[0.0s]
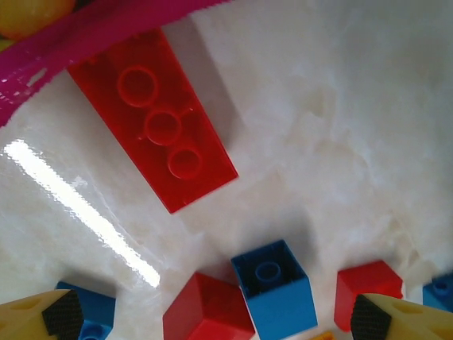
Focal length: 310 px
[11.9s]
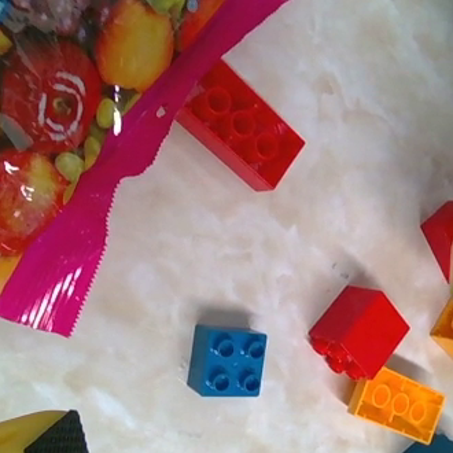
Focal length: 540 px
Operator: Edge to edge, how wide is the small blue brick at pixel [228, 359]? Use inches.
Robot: about 1.4 inches
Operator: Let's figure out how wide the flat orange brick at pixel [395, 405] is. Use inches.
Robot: about 1.2 inches
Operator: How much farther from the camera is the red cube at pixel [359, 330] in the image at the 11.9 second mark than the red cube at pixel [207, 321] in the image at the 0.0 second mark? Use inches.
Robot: 5.5 inches
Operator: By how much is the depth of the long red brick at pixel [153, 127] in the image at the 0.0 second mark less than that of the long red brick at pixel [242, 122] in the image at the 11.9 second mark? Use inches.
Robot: 5.9 inches
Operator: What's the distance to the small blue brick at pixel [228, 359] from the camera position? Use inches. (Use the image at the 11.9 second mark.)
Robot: about 10.3 inches
